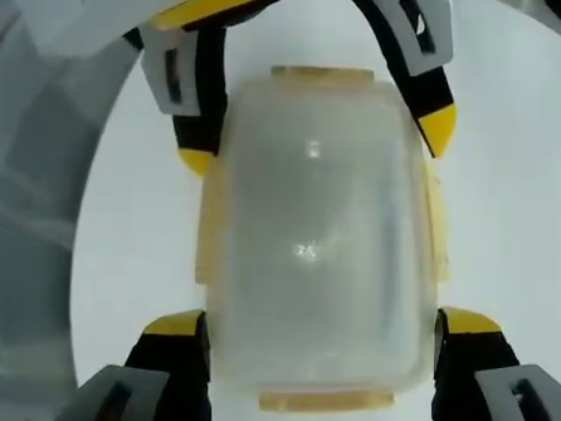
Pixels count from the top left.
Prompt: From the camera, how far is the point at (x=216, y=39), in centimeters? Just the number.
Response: 9.4

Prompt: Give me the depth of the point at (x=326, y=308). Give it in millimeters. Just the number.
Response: 156

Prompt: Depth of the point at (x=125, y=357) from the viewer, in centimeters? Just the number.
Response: 17.5

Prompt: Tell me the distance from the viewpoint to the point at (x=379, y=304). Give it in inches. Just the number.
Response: 6.0

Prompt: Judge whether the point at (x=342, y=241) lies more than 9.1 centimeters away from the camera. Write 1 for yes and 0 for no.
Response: 1

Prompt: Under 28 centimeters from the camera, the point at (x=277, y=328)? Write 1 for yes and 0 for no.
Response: 1

